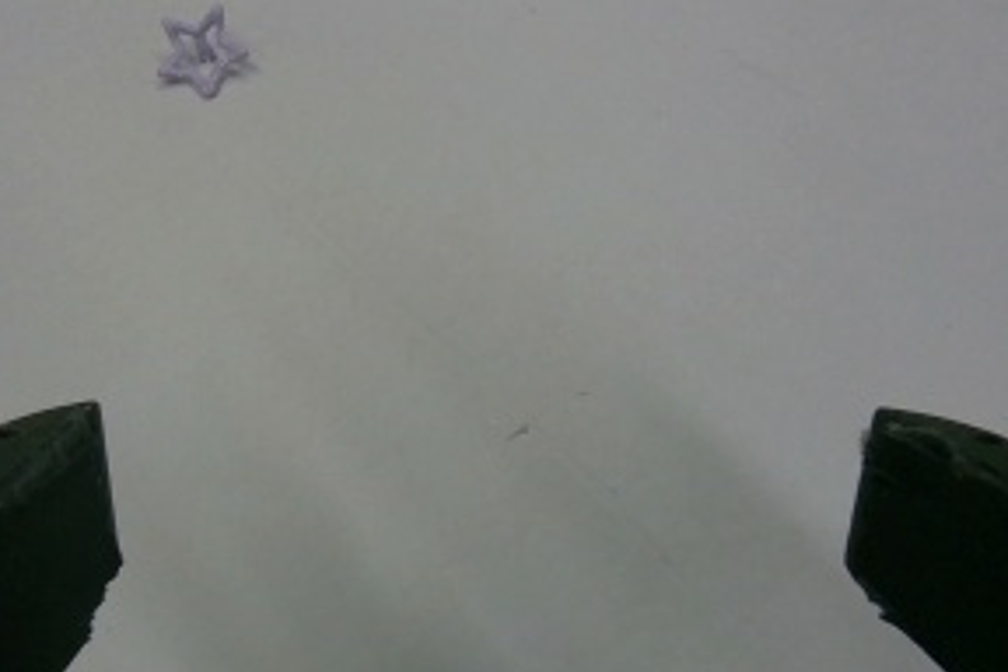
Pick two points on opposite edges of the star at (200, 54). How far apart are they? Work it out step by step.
Physical span ≈ 2.7 cm
Opposite edges: (159, 66), (240, 43)
Span in pixels = √((240 - 159)² + (66 - 43)²) = 84 px
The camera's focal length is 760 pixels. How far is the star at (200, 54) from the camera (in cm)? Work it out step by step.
Distance from the camera = focal length × physical span / span in pixels = 760 × 2.7 / 84 = 24.4 cm
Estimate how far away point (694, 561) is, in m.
0.17
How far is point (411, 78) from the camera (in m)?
0.24
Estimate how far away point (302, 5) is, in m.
0.26
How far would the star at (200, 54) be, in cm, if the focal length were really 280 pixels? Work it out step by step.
Distance from the camera = focal length × physical span / span in pixels = 280 × 2.7 / 84 = 9.0 cm
